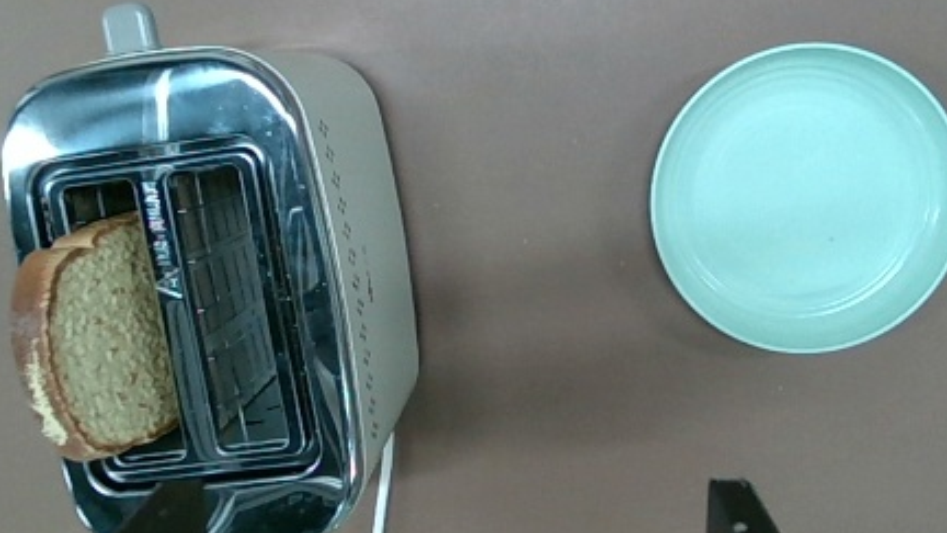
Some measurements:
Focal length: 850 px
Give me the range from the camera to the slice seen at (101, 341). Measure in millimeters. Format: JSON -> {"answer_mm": 386}
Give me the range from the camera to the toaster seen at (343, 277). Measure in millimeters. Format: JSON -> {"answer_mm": 412}
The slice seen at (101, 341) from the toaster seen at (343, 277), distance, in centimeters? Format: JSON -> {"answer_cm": 11.2}
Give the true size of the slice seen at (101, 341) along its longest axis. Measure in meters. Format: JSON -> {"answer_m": 0.102}
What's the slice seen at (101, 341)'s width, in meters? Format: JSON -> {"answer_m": 0.072}
